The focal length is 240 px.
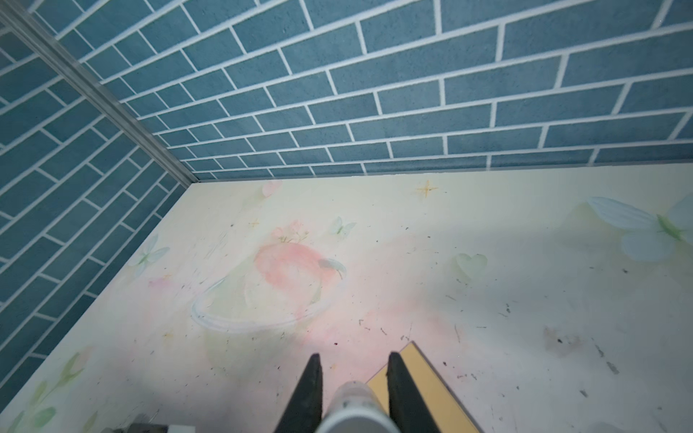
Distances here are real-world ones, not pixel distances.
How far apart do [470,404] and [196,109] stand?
640 mm

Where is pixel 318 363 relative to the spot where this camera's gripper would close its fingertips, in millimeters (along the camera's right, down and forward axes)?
(-12, -3, -3)

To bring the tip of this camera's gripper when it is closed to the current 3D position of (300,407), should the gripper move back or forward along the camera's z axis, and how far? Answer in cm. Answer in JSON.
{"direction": "back", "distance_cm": 2.6}

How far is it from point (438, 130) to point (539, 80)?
4.94 inches

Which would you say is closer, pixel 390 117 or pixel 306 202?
pixel 390 117

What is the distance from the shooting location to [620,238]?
0.846ft

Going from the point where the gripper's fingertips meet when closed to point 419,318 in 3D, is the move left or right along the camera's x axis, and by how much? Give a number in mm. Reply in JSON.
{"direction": "right", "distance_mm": 78}

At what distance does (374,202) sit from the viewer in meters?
0.407

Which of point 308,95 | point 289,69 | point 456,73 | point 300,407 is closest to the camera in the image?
point 300,407

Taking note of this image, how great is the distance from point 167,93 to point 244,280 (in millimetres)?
404

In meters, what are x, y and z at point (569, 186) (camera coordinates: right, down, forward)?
(0.275, -0.049, 0.309)

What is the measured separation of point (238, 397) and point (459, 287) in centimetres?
29.3

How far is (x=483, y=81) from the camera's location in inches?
11.88

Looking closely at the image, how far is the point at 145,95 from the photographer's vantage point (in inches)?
20.55

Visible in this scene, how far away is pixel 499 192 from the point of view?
0.337 meters

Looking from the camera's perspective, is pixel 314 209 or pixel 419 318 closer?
pixel 419 318

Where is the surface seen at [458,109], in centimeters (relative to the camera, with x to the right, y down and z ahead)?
(14.8, -15.2, 33.9)

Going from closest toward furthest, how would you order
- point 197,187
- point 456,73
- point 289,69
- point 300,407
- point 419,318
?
point 300,407 → point 419,318 → point 456,73 → point 289,69 → point 197,187

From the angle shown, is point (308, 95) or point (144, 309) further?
point (144, 309)

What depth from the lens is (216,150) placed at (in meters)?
0.598

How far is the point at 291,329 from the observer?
12.81 inches

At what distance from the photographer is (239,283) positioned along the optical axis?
15.99 inches

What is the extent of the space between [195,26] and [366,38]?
0.267 metres

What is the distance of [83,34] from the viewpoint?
17.60 inches

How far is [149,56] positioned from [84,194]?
1.101ft

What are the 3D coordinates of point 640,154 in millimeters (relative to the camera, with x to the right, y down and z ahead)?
(363, -87, 307)

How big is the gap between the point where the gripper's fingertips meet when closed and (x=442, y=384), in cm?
19.2
